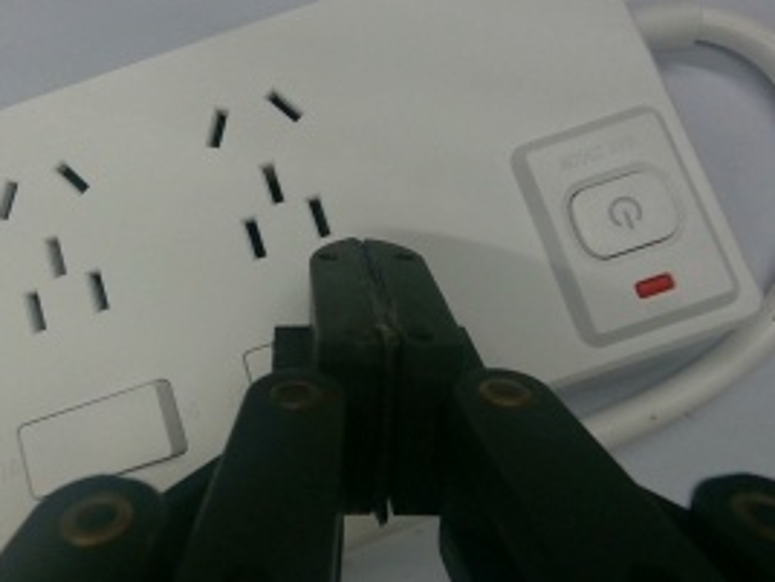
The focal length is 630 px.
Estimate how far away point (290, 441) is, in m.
0.063
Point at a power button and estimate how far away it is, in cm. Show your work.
Pixel: (623, 209)
Edge pixels: (575, 230), (671, 198)
Apparent size = √((671 - 575)² + (230 - 198)²) = 101 px
Physical size ≈ 1.8 cm
Depth = focal length · physical size / apparent size = 630 · 1.8 / 101 = 11.2 cm
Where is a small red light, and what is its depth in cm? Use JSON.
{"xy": [652, 285], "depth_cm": 10.9}
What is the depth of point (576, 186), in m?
0.113
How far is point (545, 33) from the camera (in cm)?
12.1
